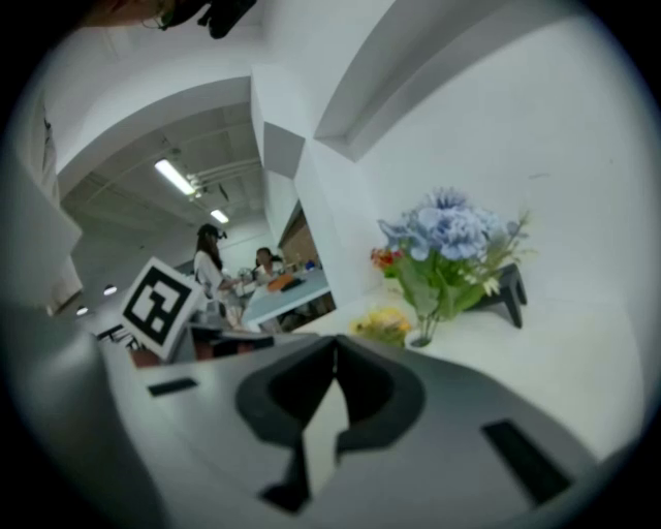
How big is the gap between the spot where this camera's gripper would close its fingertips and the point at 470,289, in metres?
0.132

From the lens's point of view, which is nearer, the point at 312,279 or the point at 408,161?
the point at 408,161

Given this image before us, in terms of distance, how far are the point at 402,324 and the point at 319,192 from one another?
57.7cm

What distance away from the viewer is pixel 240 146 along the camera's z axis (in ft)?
7.014

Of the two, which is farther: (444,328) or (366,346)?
(444,328)

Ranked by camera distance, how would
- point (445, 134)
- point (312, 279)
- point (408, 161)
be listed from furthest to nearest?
point (312, 279) → point (408, 161) → point (445, 134)

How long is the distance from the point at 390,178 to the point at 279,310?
0.938 meters

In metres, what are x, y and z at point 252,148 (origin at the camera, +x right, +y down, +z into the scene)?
(-1.514, -2.092, 2.324)

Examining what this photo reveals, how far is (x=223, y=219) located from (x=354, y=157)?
5436 millimetres

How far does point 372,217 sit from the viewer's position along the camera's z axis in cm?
65.9

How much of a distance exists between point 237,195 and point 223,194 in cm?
58.4

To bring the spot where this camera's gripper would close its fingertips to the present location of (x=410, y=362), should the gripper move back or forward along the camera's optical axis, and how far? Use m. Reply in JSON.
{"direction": "back", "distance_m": 0.045}

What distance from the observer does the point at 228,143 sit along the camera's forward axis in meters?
1.954

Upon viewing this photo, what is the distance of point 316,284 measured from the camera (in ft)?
3.899

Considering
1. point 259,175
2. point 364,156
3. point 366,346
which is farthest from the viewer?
point 259,175

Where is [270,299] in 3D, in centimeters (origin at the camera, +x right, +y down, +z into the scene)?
(-51.3, 30.8, 117.5)

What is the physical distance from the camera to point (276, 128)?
0.529 metres

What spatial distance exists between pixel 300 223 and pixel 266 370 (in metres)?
2.004

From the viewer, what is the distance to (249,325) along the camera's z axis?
869 mm

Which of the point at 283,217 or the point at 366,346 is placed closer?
the point at 366,346

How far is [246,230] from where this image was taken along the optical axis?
4.976 metres

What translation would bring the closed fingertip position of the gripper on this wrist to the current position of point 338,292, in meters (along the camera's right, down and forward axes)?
(0.032, 0.133, 0.780)

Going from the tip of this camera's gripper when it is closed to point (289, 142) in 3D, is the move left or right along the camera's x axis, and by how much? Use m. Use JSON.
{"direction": "left", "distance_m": 0.196}

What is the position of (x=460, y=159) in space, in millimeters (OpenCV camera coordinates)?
(313, -251, 281)

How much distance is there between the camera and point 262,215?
5.137 metres

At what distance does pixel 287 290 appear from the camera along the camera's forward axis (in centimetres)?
123.7

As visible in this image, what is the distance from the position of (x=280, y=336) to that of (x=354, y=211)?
58.6 centimetres
